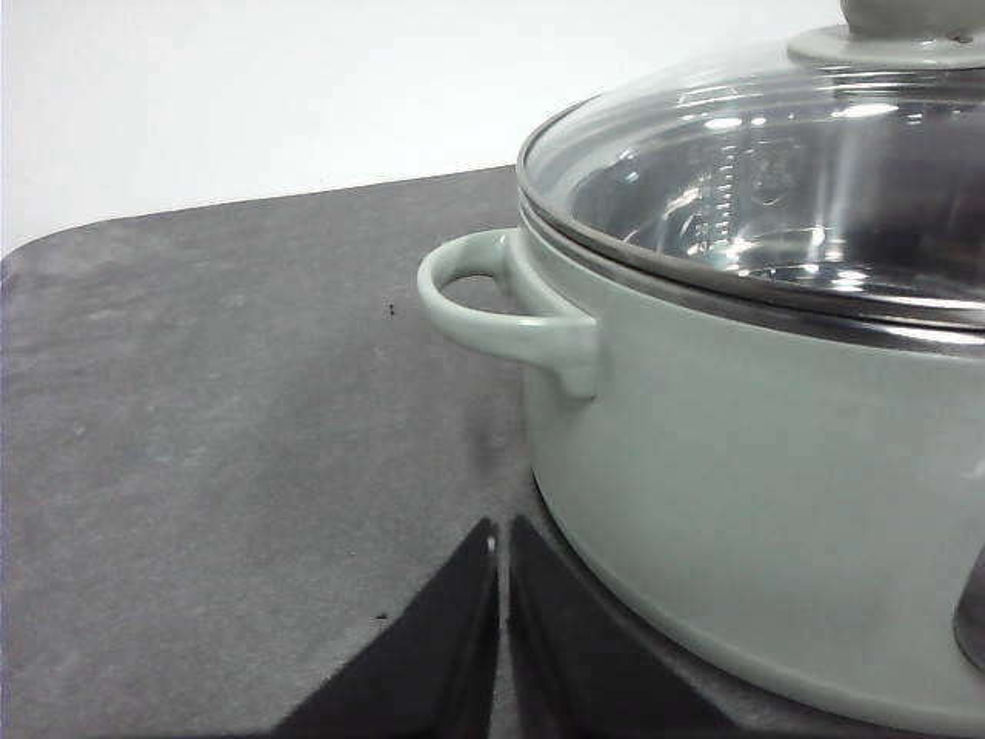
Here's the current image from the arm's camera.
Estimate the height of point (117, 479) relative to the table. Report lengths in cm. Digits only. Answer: 0.0
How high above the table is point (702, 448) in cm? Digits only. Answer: 10.2
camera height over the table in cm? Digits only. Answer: 21.3
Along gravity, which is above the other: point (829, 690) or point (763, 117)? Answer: point (763, 117)
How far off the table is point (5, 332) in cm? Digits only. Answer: 0.0
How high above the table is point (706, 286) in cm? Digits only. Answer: 14.3
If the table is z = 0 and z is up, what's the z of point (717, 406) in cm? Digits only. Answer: 11.5
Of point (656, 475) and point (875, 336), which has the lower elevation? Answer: point (656, 475)
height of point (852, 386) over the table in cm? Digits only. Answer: 12.9
